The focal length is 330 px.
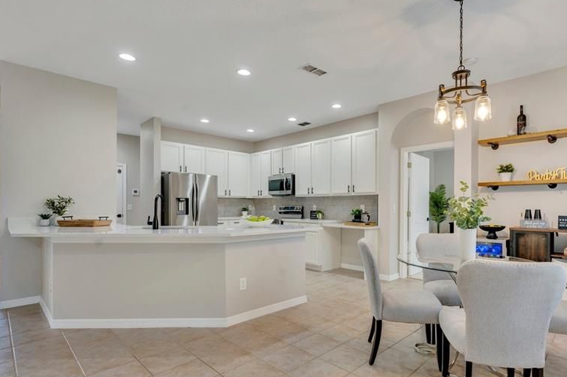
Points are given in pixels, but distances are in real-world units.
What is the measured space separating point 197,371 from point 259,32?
9.27 ft

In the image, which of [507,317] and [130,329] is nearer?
[507,317]

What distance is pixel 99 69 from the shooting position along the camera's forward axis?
4.15 meters

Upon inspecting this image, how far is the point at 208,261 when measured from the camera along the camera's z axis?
311cm

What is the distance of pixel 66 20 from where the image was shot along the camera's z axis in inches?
123

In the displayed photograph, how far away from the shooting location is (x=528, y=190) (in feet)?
11.5

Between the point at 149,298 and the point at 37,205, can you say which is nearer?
the point at 149,298

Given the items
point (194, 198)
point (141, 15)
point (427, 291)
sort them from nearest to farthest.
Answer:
point (427, 291)
point (141, 15)
point (194, 198)

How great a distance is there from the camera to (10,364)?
2.52 meters

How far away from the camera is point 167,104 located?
17.6ft

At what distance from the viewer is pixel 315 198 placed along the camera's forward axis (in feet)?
21.6

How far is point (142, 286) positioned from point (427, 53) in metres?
3.60

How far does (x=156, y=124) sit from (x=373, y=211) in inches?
162

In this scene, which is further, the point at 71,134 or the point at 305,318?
the point at 71,134

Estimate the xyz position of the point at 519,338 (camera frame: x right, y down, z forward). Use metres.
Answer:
(1.18, 0.75, 1.44)

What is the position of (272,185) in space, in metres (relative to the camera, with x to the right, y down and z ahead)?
(-0.18, -0.04, 6.96)

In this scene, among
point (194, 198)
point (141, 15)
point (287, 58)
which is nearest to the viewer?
point (141, 15)

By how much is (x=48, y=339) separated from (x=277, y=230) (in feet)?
7.05

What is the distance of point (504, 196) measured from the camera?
371 cm

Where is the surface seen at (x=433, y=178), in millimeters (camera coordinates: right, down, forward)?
(3679, -230, 7529)

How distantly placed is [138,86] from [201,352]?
3.53 m

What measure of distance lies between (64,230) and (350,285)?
339cm

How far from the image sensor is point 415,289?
2417 mm
